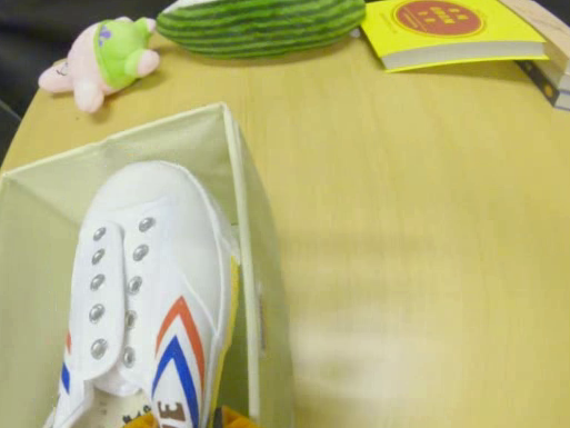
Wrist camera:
Prompt: Let me know the depth of the wooden tabletop located at (445, 287).
Response: Roughly 30.4 cm

Prompt: Calculate the distance from the green striped watermelon-slice plush located at (261, 18) to the spot at pixel (321, 113).
Response: Roughly 16.2 cm

Prompt: Depth to the green striped watermelon-slice plush located at (261, 18), please.
Response: Roughly 39.0 cm

Prompt: Please identify which of the spot at pixel (141, 35) and the storage box located at (22, 309) is nearest the camera.
Response: The storage box located at (22, 309)

Prompt: how far away is the spot at pixel (321, 113) from the camera in this shot
Response: Roughly 42.5 cm

Prompt: How much is the distance from the storage box located at (22, 309) to the wooden tabletop located at (445, 287)?
Response: Roughly 36.4 cm

